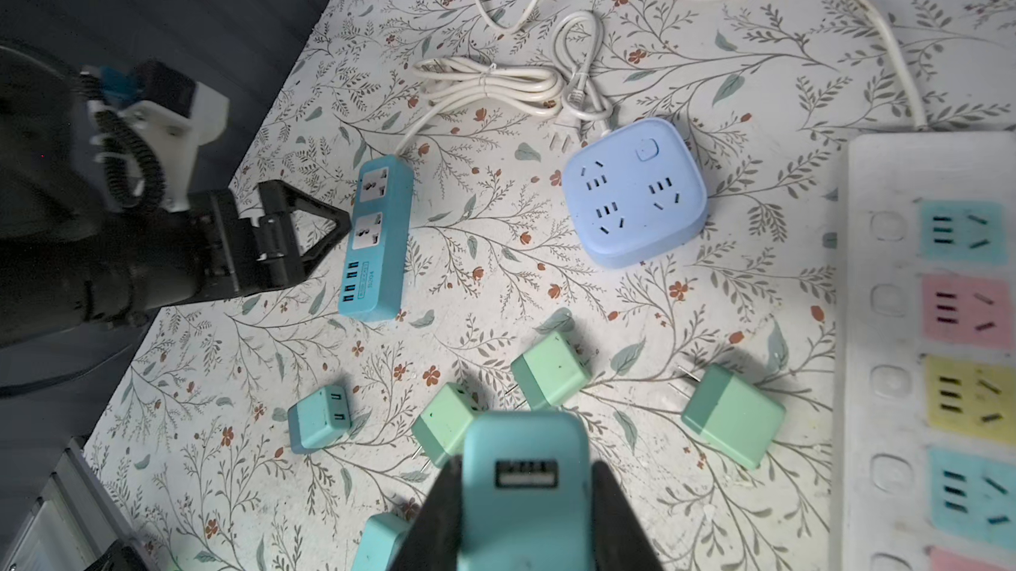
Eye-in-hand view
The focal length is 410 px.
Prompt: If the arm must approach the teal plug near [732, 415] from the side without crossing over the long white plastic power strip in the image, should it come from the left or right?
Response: Left.

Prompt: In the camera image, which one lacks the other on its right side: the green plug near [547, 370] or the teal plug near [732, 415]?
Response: The teal plug.

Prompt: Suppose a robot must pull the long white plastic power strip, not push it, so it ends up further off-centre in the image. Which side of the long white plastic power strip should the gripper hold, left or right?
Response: Right.

